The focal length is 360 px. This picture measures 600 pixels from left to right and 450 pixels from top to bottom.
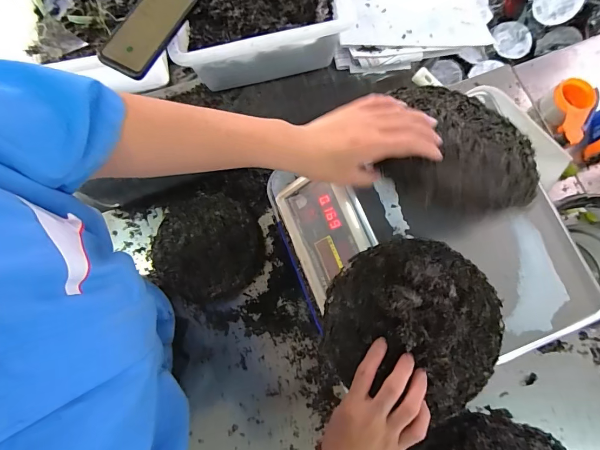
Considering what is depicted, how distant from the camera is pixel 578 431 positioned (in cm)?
63.0

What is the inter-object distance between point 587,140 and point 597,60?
22.5cm

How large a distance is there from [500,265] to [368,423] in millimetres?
252

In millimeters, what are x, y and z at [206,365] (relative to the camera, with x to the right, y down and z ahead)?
(-180, 273, 673)

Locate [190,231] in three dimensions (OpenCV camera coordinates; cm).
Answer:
(-21.4, 1.4, 69.6)

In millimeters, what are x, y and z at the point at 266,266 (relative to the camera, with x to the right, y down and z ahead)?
(-67, 87, 723)

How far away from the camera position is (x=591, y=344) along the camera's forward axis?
68.1 centimetres

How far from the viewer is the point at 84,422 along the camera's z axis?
0.233 meters

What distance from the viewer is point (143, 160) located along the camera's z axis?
1.177 ft

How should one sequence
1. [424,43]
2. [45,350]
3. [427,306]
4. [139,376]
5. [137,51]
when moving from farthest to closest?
[424,43] → [137,51] → [427,306] → [139,376] → [45,350]

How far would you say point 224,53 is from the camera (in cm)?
53.8

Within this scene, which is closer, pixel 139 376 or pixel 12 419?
pixel 12 419

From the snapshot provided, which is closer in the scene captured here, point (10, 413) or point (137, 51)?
point (10, 413)

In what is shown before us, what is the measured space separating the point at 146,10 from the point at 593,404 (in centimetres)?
101.6

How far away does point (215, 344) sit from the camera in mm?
684

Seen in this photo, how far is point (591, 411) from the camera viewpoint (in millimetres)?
644

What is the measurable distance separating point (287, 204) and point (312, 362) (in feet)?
1.063

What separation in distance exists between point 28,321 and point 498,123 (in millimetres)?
503

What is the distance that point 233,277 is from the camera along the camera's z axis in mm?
674

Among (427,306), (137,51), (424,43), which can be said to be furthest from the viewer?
(424,43)

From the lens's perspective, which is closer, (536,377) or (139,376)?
(139,376)

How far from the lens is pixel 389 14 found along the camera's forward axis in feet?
2.195

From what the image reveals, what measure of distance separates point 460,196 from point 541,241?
0.558 feet
